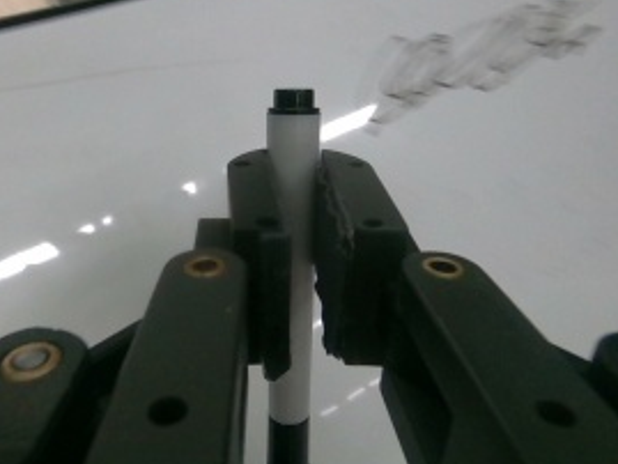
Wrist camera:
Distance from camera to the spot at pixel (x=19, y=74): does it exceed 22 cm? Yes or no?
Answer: No
